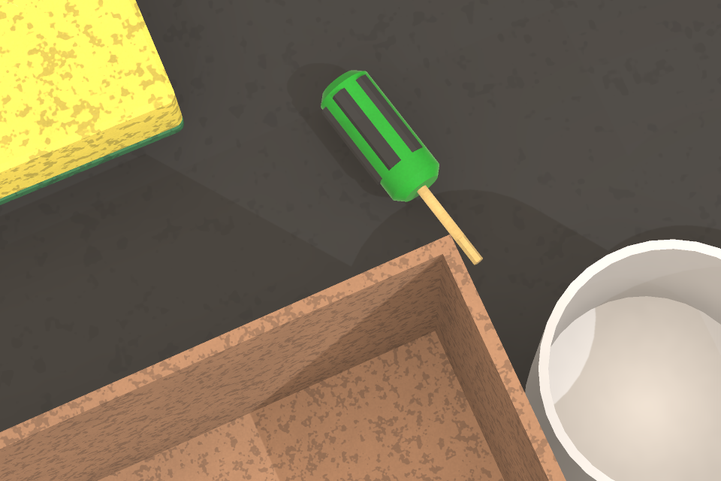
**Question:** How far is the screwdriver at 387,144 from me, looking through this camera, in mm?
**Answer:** That's 725 mm.

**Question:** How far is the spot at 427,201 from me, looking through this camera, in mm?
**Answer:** That's 729 mm.

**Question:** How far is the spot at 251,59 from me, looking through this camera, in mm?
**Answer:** That's 754 mm.

